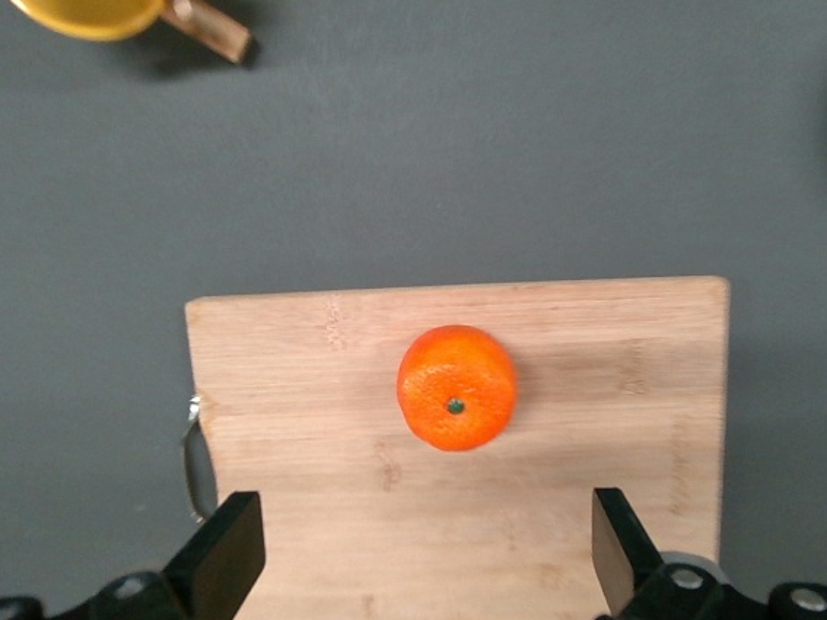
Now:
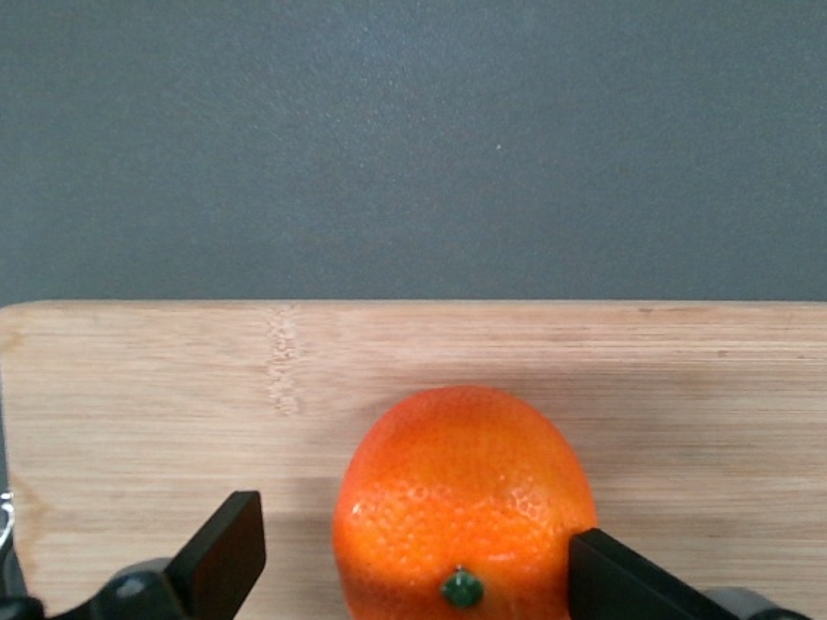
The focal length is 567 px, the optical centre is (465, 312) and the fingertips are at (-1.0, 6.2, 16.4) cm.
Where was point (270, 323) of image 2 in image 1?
[326, 303]
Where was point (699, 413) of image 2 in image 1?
[545, 339]
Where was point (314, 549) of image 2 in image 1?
[354, 417]
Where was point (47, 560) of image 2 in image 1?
[217, 431]
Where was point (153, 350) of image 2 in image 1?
[266, 320]
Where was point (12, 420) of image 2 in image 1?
[196, 359]
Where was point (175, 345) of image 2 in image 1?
[278, 317]
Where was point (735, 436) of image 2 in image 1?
[564, 350]
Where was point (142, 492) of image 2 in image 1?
[264, 393]
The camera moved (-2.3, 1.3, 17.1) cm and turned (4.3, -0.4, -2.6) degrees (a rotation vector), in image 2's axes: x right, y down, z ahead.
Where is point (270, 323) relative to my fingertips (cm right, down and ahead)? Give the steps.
In image 1: (326, 303)
Lens distortion: small
Corrected for the turn = (326, 303) rotated by (-4.3, 0.4, 2.6) degrees = (330, 339)
Shift in x = 330 - 270 = 60 px
Pixels from centre = 330 - 465 = -135 px
Depth = (focal length * move right - pixels from centre * move ahead) / shift = (567 * (-2.3) - (-135) * 17.1) / 60 = (-1304.1 - (-2308.5)) / 60 = 1004.4 / 60 = 16.7 cm
Right of the camera = (x - centre x) * depth / focal length = (270 - 465) * 16.7 / 567 = -5.7 cm
Down from the camera = (y - centre y) * depth / focal length = (323 - 312) * 16.7 / 567 = 0.3 cm
Offset = (right, down, depth) - fingertips = (-5.7, 0.3, 16.7) - (-1.0, 6.2, 16.4) = (-4.7, -5.9, 0.3) cm
Between the fingers? no
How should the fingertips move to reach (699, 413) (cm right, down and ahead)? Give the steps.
In image 1: (545, 339)
Lens distortion: small
Corrected for the turn = (545, 339) rotated by (-4.3, 0.4, 2.6) degrees = (547, 386)
Shift in x = 547 - 699 = -152 px
Pixels from centre = 547 - 465 = 82 px
Depth = (focal length * move right - pixels from centre * move ahead) / shift = (567 * (-2.3) - 82 * 17.1) / (-152) = (-1304.1 - 1402.2) / (-152) = -2706.3 / (-152) = 17.8 cm
Right of the camera = (x - centre x) * depth / focal length = (699 - 465) * 17.8 / 567 = 7.3 cm
Down from the camera = (y - centre y) * depth / focal length = (413 - 312) * 17.8 / 567 = 3.2 cm
Offset = (right, down, depth) - fingertips = (7.3, 3.2, 17.8) - (-1.0, 6.2, 16.4) = (8.3, -3.0, 1.4) cm
Between the fingers? no
